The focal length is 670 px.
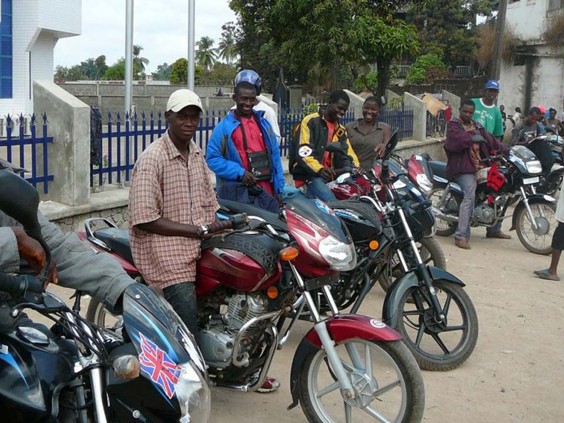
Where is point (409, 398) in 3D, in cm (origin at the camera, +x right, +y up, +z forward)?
(61, -89, 322)

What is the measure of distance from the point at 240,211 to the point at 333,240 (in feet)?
2.58

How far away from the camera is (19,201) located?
5.44 ft

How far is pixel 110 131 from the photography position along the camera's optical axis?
6.74 meters

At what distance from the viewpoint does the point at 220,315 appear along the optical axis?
345cm

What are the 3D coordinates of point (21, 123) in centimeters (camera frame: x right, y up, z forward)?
(-233, 79, 599)

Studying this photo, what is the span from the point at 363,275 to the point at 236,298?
1134mm

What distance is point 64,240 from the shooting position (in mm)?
2237

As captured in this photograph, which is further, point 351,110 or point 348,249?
point 351,110

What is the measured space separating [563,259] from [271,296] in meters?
5.59

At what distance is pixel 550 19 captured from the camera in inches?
906

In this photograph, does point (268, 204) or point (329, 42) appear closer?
point (268, 204)

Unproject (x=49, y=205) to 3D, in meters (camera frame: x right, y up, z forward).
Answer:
(-2.19, 0.05, 6.31)

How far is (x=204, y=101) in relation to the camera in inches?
1021

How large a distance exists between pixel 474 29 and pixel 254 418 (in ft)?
153

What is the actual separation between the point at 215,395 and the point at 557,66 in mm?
22334

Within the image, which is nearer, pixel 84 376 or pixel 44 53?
pixel 84 376

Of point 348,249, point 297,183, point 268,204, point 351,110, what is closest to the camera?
point 348,249

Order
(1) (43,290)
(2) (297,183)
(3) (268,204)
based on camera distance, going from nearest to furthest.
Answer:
(1) (43,290) → (3) (268,204) → (2) (297,183)

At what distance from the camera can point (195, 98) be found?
140 inches

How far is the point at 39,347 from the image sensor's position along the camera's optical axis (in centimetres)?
195

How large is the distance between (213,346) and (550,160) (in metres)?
7.17

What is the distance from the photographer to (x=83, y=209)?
642 cm
